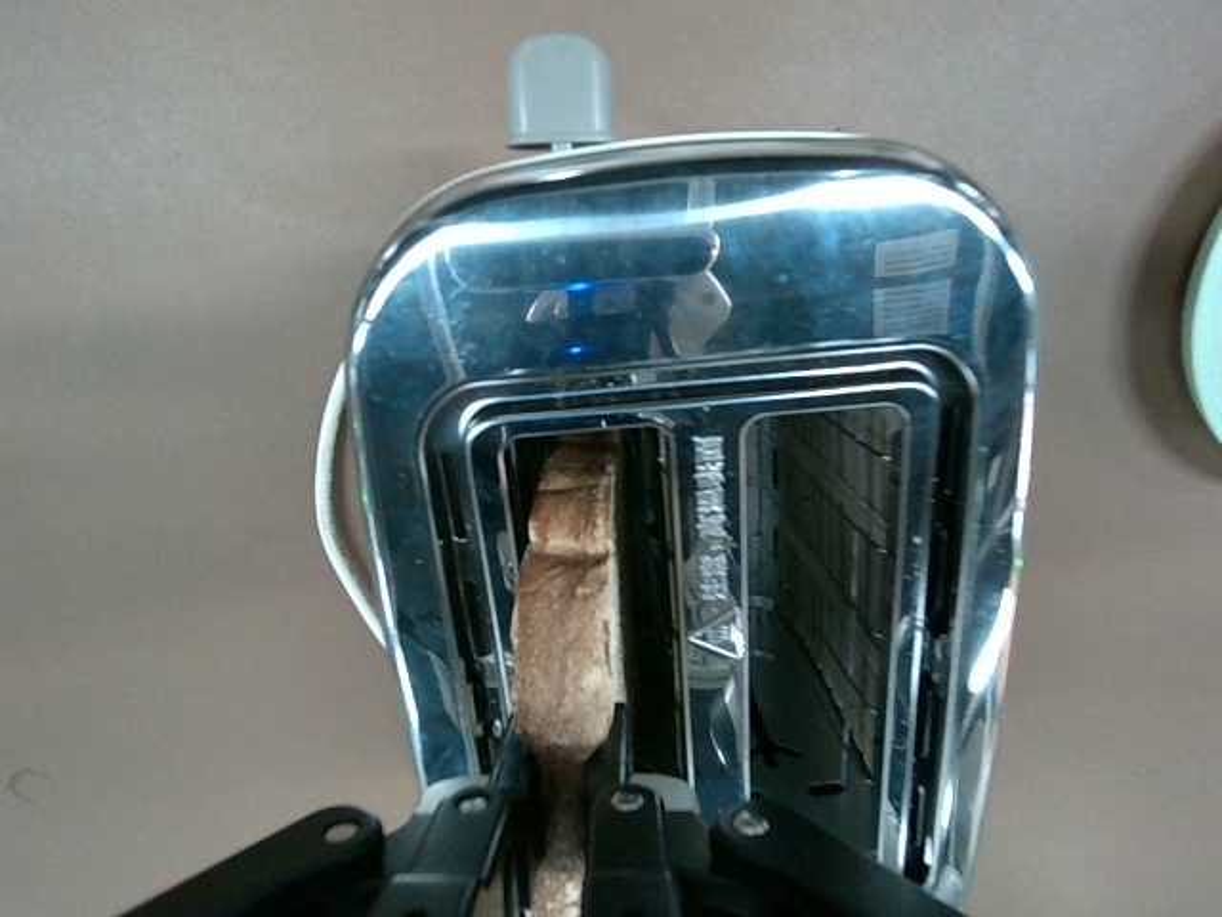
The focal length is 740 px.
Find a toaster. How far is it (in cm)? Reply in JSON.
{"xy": [762, 270], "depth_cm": 14.6}
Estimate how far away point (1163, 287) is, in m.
0.34
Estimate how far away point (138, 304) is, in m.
0.31
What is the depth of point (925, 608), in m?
0.18
